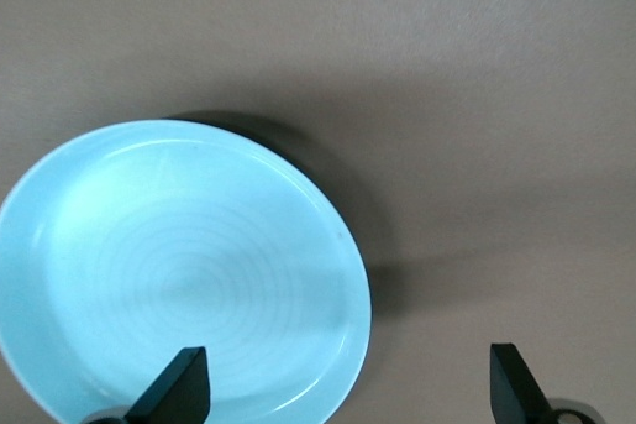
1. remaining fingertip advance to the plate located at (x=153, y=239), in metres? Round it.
0.08
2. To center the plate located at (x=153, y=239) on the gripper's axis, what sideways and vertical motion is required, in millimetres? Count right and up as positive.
-101, 22
